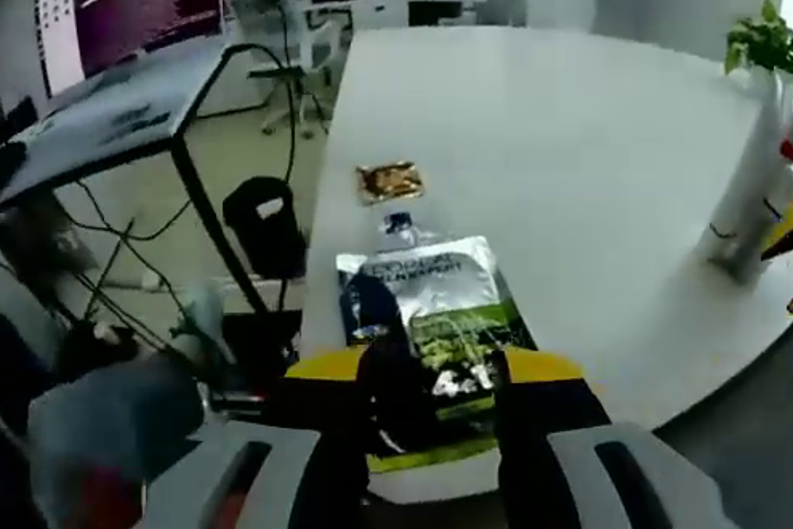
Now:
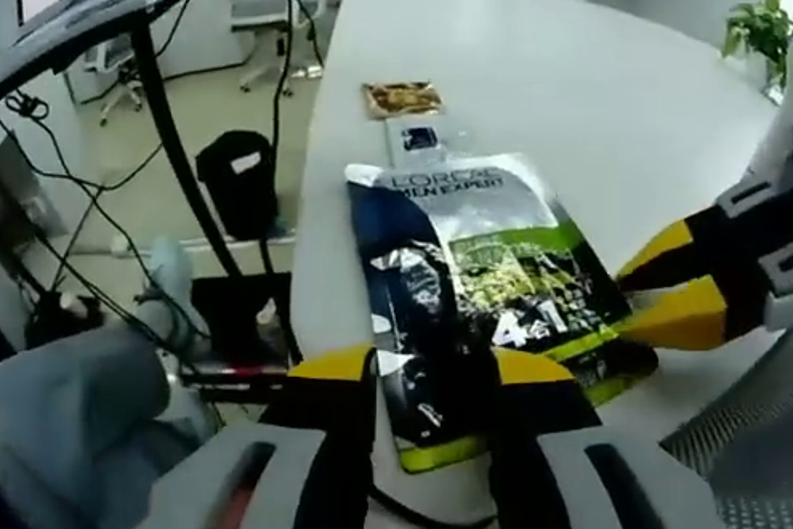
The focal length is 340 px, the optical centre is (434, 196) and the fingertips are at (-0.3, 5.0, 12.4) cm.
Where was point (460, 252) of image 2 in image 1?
[416, 327]
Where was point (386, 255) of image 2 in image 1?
[364, 328]
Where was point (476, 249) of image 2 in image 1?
[429, 324]
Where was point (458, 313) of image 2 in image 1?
[412, 369]
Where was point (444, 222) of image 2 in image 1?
[408, 303]
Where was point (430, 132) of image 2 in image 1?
[407, 217]
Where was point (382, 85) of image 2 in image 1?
[373, 168]
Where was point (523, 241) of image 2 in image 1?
[467, 318]
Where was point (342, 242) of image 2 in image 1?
[332, 316]
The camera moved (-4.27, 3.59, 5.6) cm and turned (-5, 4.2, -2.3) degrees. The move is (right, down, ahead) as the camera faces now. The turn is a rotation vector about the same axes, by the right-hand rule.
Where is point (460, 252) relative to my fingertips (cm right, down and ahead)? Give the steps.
In image 1: (416, 327)
Lens distortion: small
With the camera's turn undone = (416, 327) rotated by (5, -4.2, 2.3) degrees = (387, 293)
Parallax in x = 387 - 460 = -73 px
Pixels from centre = 387 - 434 = -47 px
Depth = (focal length * move right - pixels from centre * move ahead) / parallax = (340 * (-4.27) - (-47) * 5.6) / (-73) = (-1451.8 - (-263.2)) / (-73) = -1188.6 / (-73) = 16.3 cm
Right of the camera = (x - centre x) * depth / focal length = (460 - 434) * 16.3 / 340 = 1.2 cm
Down from the camera = (y - centre y) * depth / focal length = (252 - 196) * 16.3 / 340 = 2.7 cm
From the fingertips = (right, down, depth) - fingertips = (1.2, 2.7, 16.3) - (-0.3, 5.0, 12.4) = (1.5, -2.3, 3.9) cm
Would the fingertips close on that exact spot? no
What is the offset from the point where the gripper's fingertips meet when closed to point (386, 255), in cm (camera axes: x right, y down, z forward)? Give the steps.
In image 1: (364, 328)
Lens distortion: too large to triangulate
Depth by eye ~ 15.6 cm
Right of the camera = (x - centre x) * depth / focal length = (386 - 434) * 15.6 / 340 = -2.2 cm
Down from the camera = (y - centre y) * depth / focal length = (255 - 196) * 15.6 / 340 = 2.7 cm
From the fingertips = (right, down, depth) - fingertips = (-2.2, 2.7, 15.6) - (-0.3, 5.0, 12.4) = (-1.9, -2.3, 3.2) cm
Would the fingertips close on that exact spot? no
